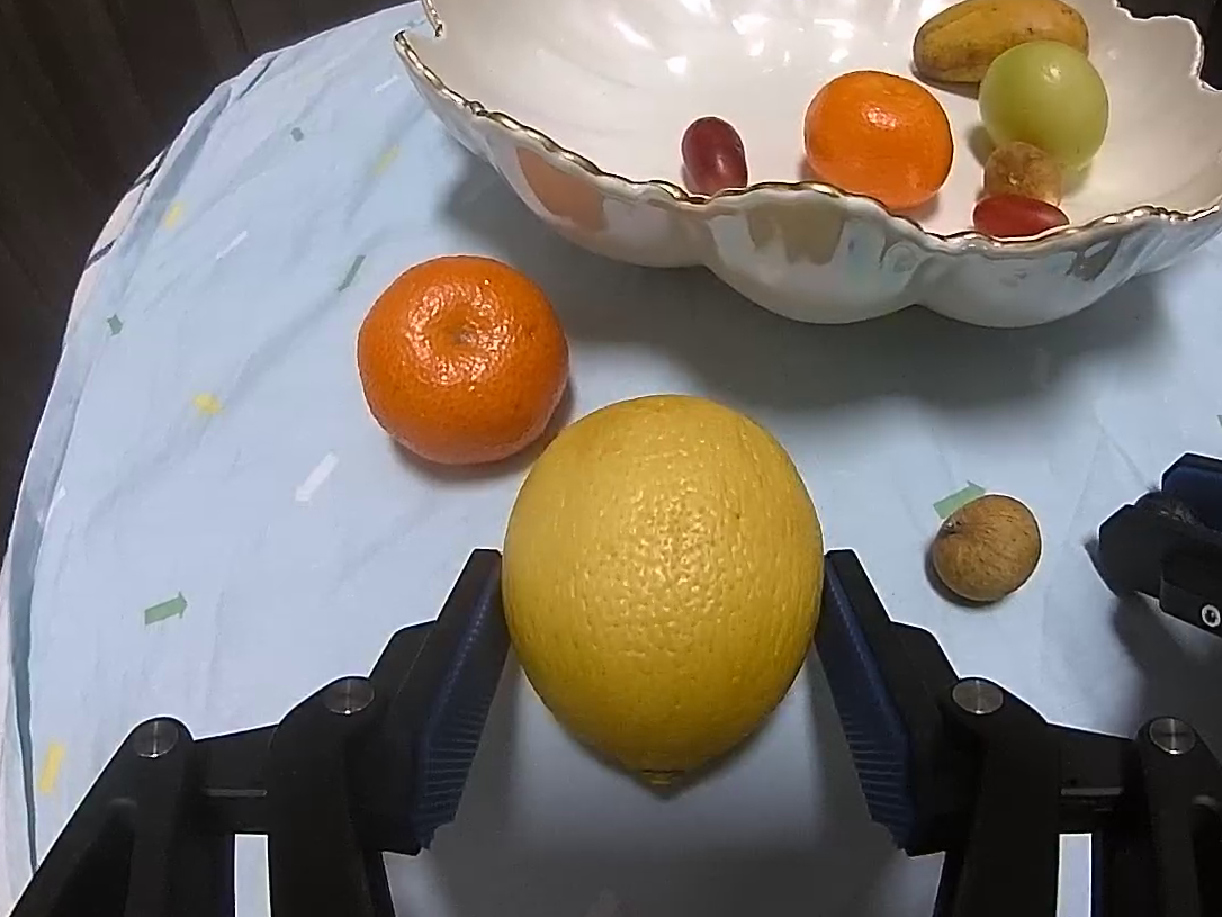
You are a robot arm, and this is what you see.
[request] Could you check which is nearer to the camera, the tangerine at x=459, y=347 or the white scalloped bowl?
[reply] The tangerine
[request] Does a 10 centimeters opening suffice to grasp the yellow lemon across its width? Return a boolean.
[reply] True
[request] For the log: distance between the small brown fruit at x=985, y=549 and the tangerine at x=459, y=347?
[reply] 11.4 centimeters
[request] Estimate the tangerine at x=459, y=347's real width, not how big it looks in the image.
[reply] 4.6 centimeters
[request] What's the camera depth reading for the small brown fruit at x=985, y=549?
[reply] 12.5 centimeters
